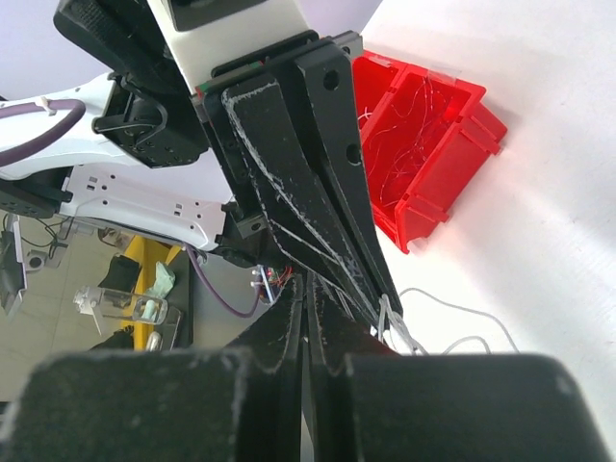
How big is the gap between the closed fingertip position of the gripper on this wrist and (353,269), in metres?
0.029

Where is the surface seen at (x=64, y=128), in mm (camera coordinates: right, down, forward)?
(-187, -82, 284)

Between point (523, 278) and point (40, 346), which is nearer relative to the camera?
point (523, 278)

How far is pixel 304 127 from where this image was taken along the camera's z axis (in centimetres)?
16.3

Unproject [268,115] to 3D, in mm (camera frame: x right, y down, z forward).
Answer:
(-16, -48, 149)

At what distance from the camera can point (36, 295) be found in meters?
2.696

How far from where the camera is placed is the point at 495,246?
372 mm

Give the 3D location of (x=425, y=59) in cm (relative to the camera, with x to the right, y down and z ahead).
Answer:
(16.6, -25.1, 52.8)

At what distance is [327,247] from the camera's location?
0.171m

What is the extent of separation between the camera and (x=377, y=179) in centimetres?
48.8

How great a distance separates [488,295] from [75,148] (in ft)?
1.290

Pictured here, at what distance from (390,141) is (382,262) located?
1.082ft

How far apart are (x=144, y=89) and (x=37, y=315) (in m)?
3.109

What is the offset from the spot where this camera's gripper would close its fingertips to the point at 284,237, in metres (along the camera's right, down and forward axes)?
(-0.012, -0.017, 0.051)

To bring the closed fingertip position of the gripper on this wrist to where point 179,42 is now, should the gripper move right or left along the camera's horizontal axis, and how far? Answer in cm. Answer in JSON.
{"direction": "left", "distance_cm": 4.8}

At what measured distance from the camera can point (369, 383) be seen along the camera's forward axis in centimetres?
3.2

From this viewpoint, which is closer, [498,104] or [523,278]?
[523,278]

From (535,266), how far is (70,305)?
3225 mm

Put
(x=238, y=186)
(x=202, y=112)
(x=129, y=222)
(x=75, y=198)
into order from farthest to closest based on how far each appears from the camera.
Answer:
(x=129, y=222)
(x=75, y=198)
(x=238, y=186)
(x=202, y=112)

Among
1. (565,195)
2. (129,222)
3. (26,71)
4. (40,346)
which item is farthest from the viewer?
(40,346)

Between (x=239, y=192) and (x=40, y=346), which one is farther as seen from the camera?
(x=40, y=346)

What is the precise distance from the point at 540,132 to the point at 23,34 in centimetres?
74.1

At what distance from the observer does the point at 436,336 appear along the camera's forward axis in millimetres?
395

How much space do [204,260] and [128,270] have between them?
2.280 m

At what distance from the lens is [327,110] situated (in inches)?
6.10

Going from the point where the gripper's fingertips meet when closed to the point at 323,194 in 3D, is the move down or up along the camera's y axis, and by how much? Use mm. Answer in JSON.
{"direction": "up", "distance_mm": 36}

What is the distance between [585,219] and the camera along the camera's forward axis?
31.7 cm
